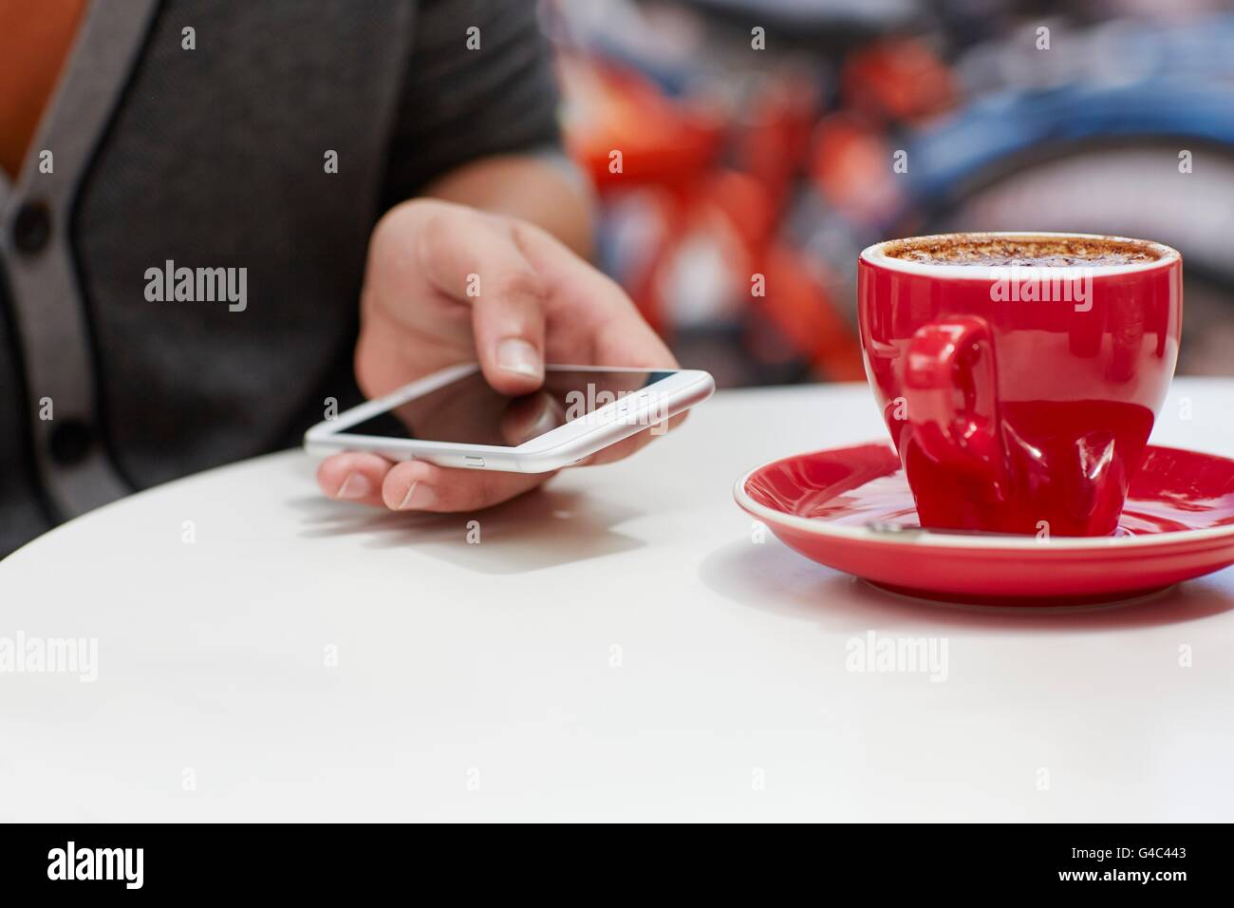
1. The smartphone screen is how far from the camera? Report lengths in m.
0.588
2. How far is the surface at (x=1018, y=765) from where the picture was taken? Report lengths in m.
0.426
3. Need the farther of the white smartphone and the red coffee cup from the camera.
white smartphone
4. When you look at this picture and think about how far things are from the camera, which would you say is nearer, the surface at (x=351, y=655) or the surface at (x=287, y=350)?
surface at (x=351, y=655)
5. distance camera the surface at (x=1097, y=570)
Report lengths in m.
0.473
